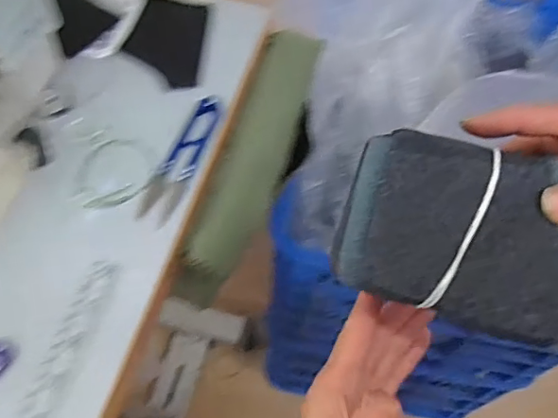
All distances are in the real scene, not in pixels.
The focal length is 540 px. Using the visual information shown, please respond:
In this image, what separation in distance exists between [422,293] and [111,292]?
223mm

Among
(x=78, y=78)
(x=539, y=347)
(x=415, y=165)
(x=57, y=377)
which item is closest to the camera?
(x=415, y=165)

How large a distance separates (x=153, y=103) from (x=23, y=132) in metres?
0.10

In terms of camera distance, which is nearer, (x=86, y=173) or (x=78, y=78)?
(x=86, y=173)

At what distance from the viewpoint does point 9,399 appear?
0.33 m

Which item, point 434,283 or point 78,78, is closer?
point 434,283

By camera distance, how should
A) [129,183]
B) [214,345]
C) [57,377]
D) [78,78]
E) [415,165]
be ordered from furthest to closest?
[214,345] > [78,78] > [129,183] > [57,377] > [415,165]

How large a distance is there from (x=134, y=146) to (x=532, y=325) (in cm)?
31.3

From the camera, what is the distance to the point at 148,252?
1.251 ft

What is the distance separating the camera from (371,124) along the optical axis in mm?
586

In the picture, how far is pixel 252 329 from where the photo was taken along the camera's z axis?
3.424 feet

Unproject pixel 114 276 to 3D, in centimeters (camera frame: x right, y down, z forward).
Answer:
(-11.3, 4.7, 37.3)

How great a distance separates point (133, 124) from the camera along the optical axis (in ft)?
1.43

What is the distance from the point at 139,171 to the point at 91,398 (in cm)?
16.7

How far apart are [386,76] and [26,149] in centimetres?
35.6

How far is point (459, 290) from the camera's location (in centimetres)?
22.6

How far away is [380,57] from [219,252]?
0.28 m

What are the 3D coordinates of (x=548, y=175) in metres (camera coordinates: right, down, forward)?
(0.107, -0.013, 0.216)

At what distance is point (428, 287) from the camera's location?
0.23 meters

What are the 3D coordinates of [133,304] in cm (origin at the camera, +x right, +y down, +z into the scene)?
(-9.7, 6.4, 36.1)

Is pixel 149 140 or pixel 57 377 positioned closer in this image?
pixel 57 377

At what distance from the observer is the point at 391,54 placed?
563mm

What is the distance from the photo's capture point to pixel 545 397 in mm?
958
